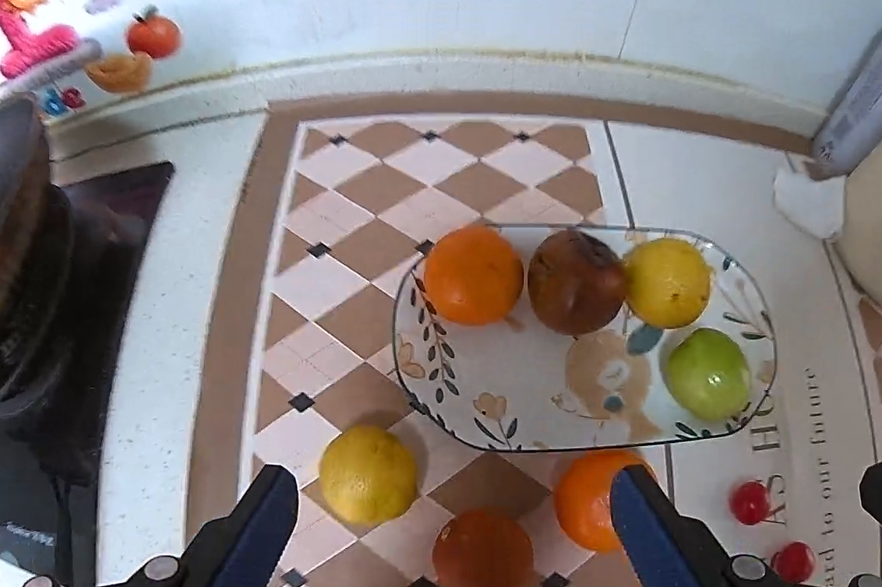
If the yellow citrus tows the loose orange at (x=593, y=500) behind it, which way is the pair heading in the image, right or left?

left

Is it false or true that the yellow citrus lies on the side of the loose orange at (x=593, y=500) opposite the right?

true

